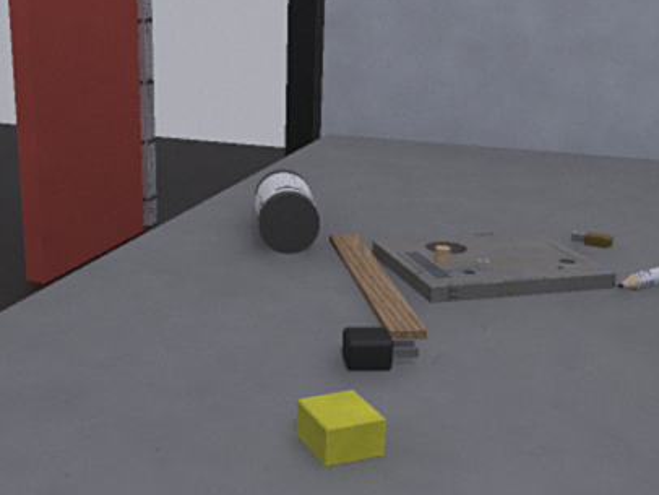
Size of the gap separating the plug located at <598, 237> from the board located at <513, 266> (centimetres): 3.4
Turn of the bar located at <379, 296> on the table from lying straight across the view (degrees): 80
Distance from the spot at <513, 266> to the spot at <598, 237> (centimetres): 13.8
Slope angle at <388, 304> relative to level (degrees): 0
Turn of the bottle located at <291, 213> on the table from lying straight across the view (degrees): 84
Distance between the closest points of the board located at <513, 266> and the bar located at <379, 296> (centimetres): 0.4
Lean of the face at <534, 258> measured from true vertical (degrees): 90
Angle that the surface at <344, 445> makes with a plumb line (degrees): 0
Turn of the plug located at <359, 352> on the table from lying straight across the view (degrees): 7
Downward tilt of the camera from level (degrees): 17
